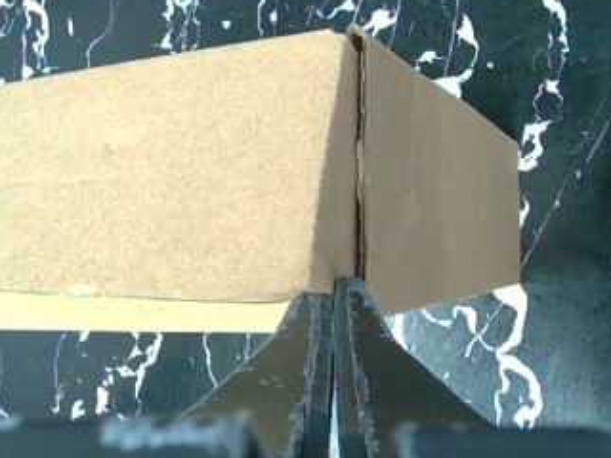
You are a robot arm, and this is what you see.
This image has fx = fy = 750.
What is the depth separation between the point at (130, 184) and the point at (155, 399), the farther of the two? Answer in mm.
232 millimeters
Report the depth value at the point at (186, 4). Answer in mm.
385 millimeters
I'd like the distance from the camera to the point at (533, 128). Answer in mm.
309 millimeters
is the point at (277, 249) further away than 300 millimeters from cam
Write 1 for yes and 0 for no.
0
